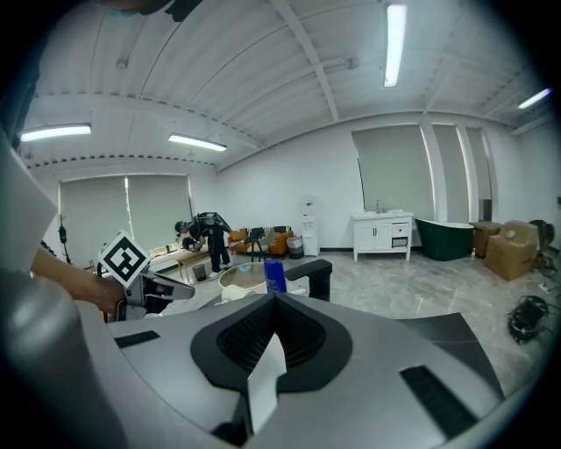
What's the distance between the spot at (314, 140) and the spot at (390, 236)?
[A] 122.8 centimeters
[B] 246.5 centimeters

B

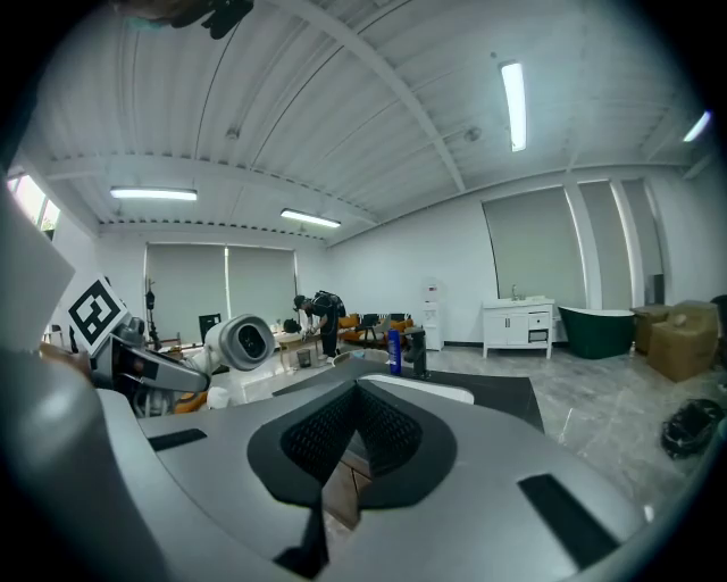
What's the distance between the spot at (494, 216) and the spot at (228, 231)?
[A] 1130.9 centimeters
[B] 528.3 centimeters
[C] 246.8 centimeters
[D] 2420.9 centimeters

B

